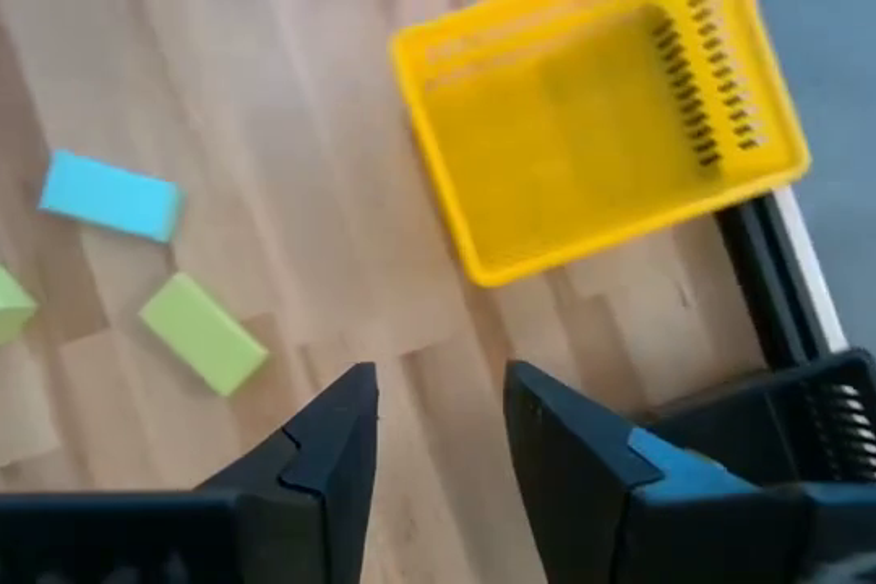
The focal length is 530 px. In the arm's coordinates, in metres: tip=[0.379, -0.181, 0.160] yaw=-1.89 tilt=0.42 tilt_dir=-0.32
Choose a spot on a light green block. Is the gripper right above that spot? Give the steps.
Light green block: pixel (188, 322)
Going straight down, the gripper lands at: (416, 349)
Offset right in the image ≈ -0.113 m
Offset up in the image ≈ 0.013 m
Image right, in the arm's axes = (cos(yaw), sin(yaw)) = (cos(-1.89), sin(-1.89)) = (-0.314, -0.949)
Image up, in the arm's axes = (-sin(yaw), cos(yaw)) = (0.949, -0.314)
Move = offset right × image right + offset up × image up = -0.113 × (-0.314, -0.949) + 0.013 × (0.949, -0.314) = (0.048, 0.103) m
Target = tip + move = (0.379, -0.181) + (0.048, 0.103) = (0.427, -0.078) m
Distance to move = √(0.048² + 0.103²) = 0.114 m
Lined up (within 0.02 m)? 0.114 ≥ 0.02, so no
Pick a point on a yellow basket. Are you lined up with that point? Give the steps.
Yellow basket: pixel (604, 115)
Going straight down, the gripper lands at: (416, 349)
Offset right in the image ≈ 0.098 m
Offset up in the image ≈ 0.123 m
Image right, in the arm's axes = (cos(yaw), sin(yaw)) = (cos(-1.89), sin(-1.89)) = (-0.314, -0.949)
Image up, in the arm's axes = (-sin(yaw), cos(yaw)) = (0.949, -0.314)
Move = offset right × image right + offset up × image up = 0.098 × (-0.314, -0.949) + 0.123 × (0.949, -0.314) = (0.086, -0.132) m
Target = tip + move = (0.379, -0.181) + (0.086, -0.132) = (0.465, -0.313) m
Distance to move = √(0.086² + (-0.132)²) = 0.158 m
Lined up (within 0.02 m)? 0.158 ≥ 0.02, so no
